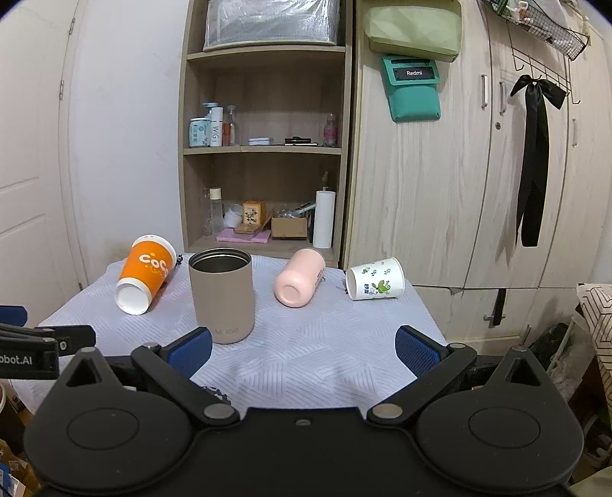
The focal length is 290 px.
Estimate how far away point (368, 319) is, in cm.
39.5
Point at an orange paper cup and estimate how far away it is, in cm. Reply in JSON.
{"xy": [152, 259], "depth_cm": 40.0}
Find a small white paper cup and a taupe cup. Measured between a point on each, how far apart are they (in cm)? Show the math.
Small white paper cup: pixel (381, 278), depth: about 42.3 cm
Taupe cup: pixel (226, 313), depth: about 30.7 cm
Difference across the image: about 20.8 cm
Depth difference = 42.3 - 30.7 = 11.6 cm
Distance = sqrt(difference across the image^2 + depth difference^2) = sqrt(20.8^2 + 11.6^2) = 23.8 cm
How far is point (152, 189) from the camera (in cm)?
111.5
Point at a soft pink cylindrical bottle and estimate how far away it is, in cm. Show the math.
Position in the image: (296, 283)
Opposite edges: (285, 266), (315, 289)
Apparent span = sqrt((315 - 285)^2 + (289 - 266)^2) = 38 px
Actual span: about 5.5 cm
Depth = focal length * actual span / apparent span = 290 * 5.5 / 38 = 42.0 cm
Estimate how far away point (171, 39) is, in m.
0.839
